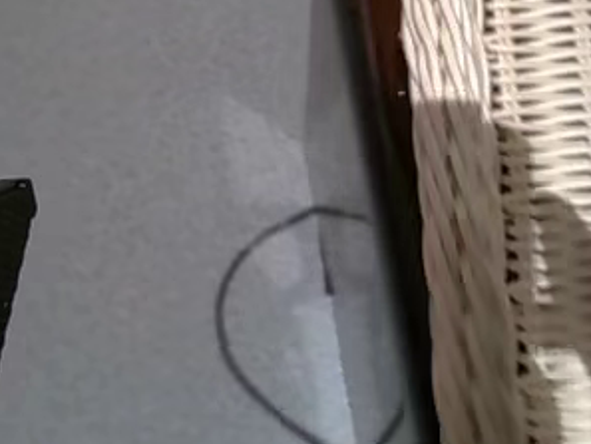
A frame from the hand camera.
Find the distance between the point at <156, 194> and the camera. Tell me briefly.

The scene depth at the point at <156, 194> is 0.645 metres.

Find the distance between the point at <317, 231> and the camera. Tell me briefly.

The scene depth at the point at <317, 231> is 0.619 metres.

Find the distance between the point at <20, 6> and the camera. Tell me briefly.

The scene depth at the point at <20, 6> is 0.682 metres.

